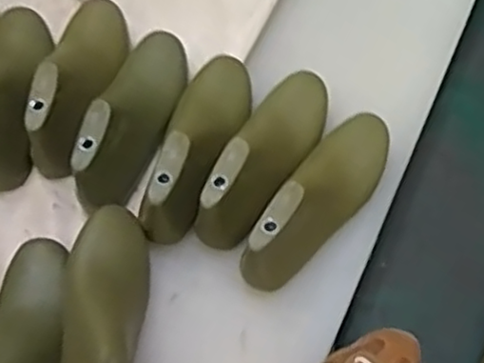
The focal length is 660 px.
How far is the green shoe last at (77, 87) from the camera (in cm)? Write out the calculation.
Edge pixels: (112, 2), (33, 164)
Actual span: about 19.7 cm
Span in the image = sqrt((112 - 33)^2 + (164 - 2)^2) = 180 px
Distance from the camera = focal length * actual span / span in the image = 660 * 19.7 / 180 = 72.2 cm
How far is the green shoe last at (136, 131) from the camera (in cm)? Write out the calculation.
Edge pixels: (169, 33), (83, 206)
Actual span: about 20.5 cm
Span in the image = sqrt((169 - 83)^2 + (206 - 33)^2) = 193 px
Distance from the camera = focal length * actual span / span in the image = 660 * 20.5 / 193 = 70.1 cm
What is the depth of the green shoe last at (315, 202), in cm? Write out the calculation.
Edge pixels: (384, 123), (246, 283)
Actual span: about 21.4 cm
Span in the image = sqrt((384 - 246)^2 + (283 - 123)^2) = 211 px
Distance from the camera = focal length * actual span / span in the image = 660 * 21.4 / 211 = 66.9 cm
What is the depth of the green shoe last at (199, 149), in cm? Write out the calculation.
Edge pixels: (240, 60), (148, 237)
Actual span: about 20.7 cm
Span in the image = sqrt((240 - 148)^2 + (237 - 60)^2) = 199 px
Distance from the camera = focal length * actual span / span in the image = 660 * 20.7 / 199 = 68.7 cm
